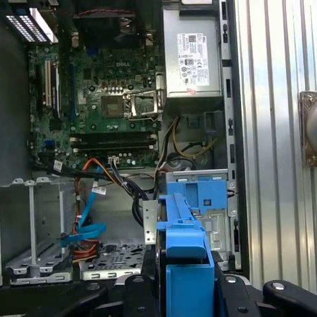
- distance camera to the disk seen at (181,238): 12.0 centimeters.
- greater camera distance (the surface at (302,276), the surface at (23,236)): The surface at (302,276).
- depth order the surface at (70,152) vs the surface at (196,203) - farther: The surface at (70,152).
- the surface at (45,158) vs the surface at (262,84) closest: The surface at (45,158).
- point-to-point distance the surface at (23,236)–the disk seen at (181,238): 42.1 centimeters.
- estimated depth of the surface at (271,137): 54.1 centimeters.
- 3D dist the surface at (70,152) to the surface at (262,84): 41.4 centimeters.
